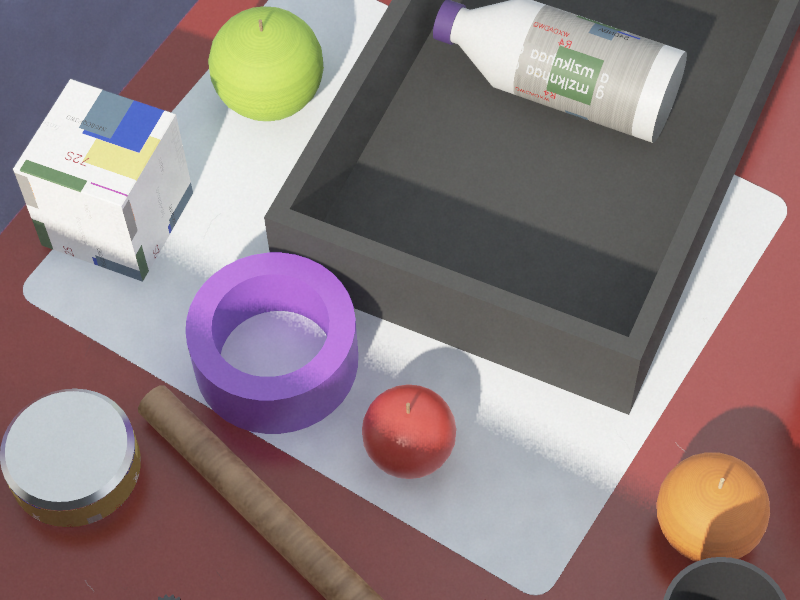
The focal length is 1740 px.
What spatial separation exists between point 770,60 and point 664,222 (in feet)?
0.43

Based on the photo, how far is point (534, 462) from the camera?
3.677 ft

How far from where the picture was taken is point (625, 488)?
43.75 inches

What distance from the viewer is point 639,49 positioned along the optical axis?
120.1 centimetres

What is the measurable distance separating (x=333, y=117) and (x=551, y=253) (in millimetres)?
176

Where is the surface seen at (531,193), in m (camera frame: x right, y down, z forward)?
(0.092, -0.075, 1.222)

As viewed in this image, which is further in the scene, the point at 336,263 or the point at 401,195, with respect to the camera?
the point at 401,195

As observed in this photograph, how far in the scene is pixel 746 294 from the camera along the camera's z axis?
1182 mm

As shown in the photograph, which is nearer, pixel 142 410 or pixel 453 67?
pixel 142 410

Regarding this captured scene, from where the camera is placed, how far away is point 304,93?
1223mm

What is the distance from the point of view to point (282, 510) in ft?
3.55

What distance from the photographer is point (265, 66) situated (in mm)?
1202

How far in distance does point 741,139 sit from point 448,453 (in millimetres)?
301

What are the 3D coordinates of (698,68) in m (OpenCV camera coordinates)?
(0.218, -0.169, 1.275)

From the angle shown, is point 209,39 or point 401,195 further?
point 209,39

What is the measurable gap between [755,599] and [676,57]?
1.309 ft

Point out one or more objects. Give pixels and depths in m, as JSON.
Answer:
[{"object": "bottle", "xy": [568, 62], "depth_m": 1.204}, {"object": "box", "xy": [105, 179], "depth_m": 1.124}]

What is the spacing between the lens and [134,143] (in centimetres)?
113.8
